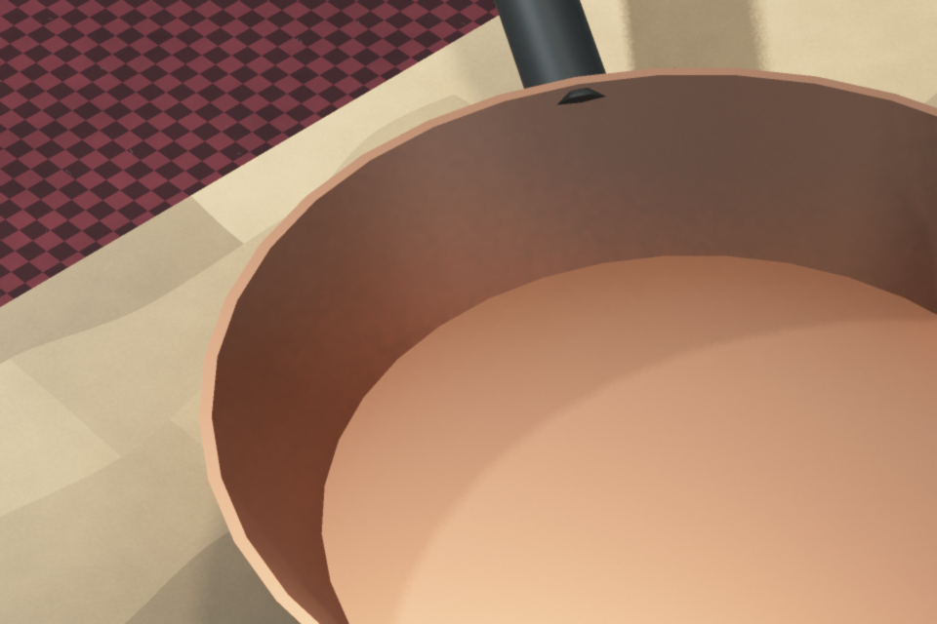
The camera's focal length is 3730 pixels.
### What is the true 3D distance from pixel <387, 337> to pixel <238, 354> in inches? Leave out the unit.
2.3

### please estimate depth for pixel <895, 126>
(in inches) Leave out the unit.
37.4

### Let me know the depth of pixel <104, 65>. (in inches) Leave out the unit.
84.2

### Calculate the distance from pixel <826, 59> to pixel <104, 65>. (in inches) Leave out the unit.
45.1

### which one closer to camera, pixel <238, 354> or pixel <826, 59>?
pixel <238, 354>

### So is pixel <561, 319> further from the camera than 70 inches, would you say? (yes/no)
No

### Please report the distance between the lens and pixel <387, 337>. (in inches) Leave out the unit.
37.0

### Find the depth of pixel <346, 292>. (in inches) Leave out the unit.
36.6

